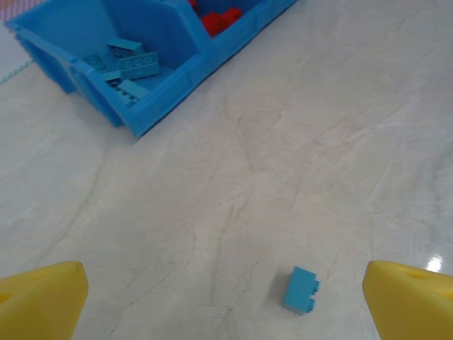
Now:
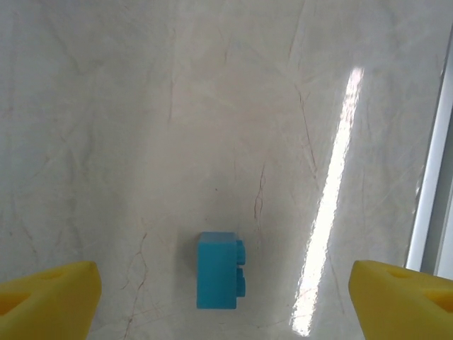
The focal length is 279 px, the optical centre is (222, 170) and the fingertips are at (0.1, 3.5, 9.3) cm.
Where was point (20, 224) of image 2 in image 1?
[193, 230]
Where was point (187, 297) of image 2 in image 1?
[269, 310]
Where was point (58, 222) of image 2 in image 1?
[213, 237]
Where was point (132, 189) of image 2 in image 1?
[258, 234]
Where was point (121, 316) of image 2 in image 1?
[225, 305]
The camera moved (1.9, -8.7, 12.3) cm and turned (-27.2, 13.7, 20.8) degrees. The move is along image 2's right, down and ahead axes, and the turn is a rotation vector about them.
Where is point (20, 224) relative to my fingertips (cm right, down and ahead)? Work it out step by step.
Match in image 1: (193, 230)
Lens distortion: small
Corrected for the turn = (193, 230) rotated by (27.2, -13.7, -20.8) degrees = (123, 117)
Parallax in y = 117 − 224 = -107 px
Pixels from centre = 117 − 170 = -53 px
Depth = (focal length × move down − pixels from centre × move ahead) ÷ parallax = (279 × (-8.7) − (-53) × 12.3) ÷ (-107) = (-2427.3 − (-651.9)) ÷ (-107) = -1775.4 ÷ (-107) = 16.6 cm
Right of the camera ≈ -12.2 cm
Down from the camera ≈ 3.2 cm
Offset = (right, down, depth) − fingertips = (-12.2, 3.2, 16.6) − (0.1, 3.5, 9.3) = (-12.3, -0.3, 7.3) cm
Would closing now pinch that exact spot? no
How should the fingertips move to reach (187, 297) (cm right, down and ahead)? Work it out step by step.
Match in image 1: (269, 310)
Lens distortion: small
Corrected for the turn = (269, 310) rotated by (27.2, -13.7, -20.8) degrees = (219, 157)
Parallax in y = 157 − 297 = -140 px
Pixels from centre = 157 − 170 = -13 px
Depth = (focal length × move down − pixels from centre × move ahead) ÷ parallax = (279 × (-8.7) − (-13) × 12.3) ÷ (-140) = (-2427.3 − (-159.9)) ÷ (-140) = -2267.4 ÷ (-140) = 16.2 cm
Right of the camera = (x − centre x) × depth ÷ focal length = (187 − 222) × 16.2 ÷ 279 = -2.0 cm
Down from the camera = (y − centre y) × depth ÷ focal length = (297 − 170) × 16.2 ÷ 279 = 7.4 cm
Offset = (right, down, depth) − fingertips = (-2.0, 7.4, 16.2) − (0.1, 3.5, 9.3) = (-2.1, 3.9, 6.9) cm
Would closing now pinch that exact spot? no
